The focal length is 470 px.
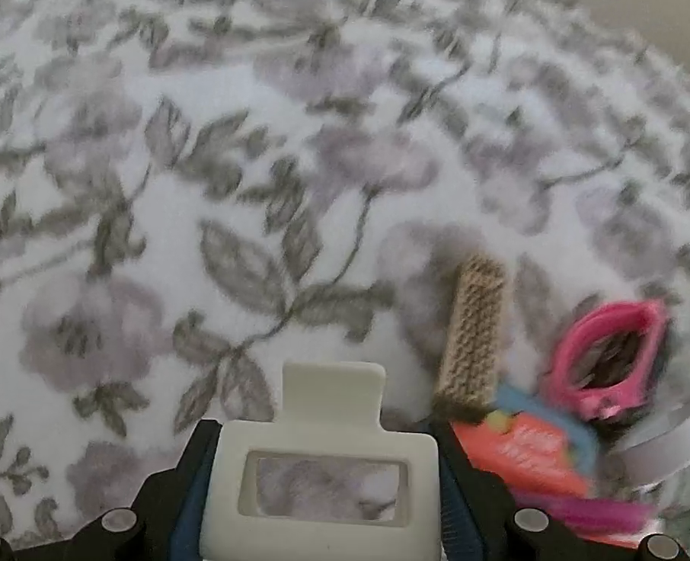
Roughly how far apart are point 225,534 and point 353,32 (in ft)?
0.999

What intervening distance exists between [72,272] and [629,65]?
44.6 cm

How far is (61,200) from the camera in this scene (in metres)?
0.212

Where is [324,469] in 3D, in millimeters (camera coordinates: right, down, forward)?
(-8, 75, 176)

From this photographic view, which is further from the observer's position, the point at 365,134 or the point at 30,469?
the point at 365,134

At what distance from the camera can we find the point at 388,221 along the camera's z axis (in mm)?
227

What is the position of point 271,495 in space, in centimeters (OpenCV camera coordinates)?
(-2.8, 8.4, 16.9)

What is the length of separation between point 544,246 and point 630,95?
0.647 feet

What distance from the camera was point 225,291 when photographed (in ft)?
0.665

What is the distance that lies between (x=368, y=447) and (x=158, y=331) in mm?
127

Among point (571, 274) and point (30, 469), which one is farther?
point (571, 274)

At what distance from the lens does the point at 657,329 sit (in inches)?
6.86

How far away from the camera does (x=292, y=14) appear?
0.965 ft

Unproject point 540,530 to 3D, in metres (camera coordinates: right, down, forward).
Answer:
(0.035, 0.043, 0.068)

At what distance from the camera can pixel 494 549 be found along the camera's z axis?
67 mm

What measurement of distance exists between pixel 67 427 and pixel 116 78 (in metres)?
0.210

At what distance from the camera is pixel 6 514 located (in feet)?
0.479

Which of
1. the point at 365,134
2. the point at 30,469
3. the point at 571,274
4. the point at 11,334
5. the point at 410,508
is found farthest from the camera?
the point at 365,134

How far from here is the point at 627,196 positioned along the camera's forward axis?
0.247m

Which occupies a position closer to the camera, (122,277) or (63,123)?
(122,277)

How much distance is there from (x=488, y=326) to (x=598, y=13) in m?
0.393

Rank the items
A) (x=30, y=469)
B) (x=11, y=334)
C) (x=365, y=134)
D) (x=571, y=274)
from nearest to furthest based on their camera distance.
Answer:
(x=30, y=469)
(x=11, y=334)
(x=571, y=274)
(x=365, y=134)

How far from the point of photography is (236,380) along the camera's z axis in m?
0.187
